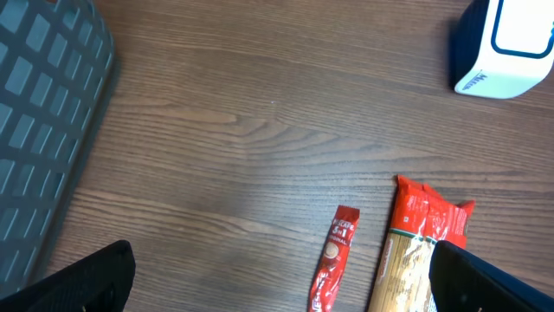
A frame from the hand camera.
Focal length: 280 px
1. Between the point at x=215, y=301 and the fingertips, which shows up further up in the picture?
the fingertips
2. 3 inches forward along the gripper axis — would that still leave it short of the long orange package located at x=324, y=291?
yes
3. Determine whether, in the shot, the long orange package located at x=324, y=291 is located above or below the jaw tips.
below
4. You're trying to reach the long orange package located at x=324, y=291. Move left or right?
right
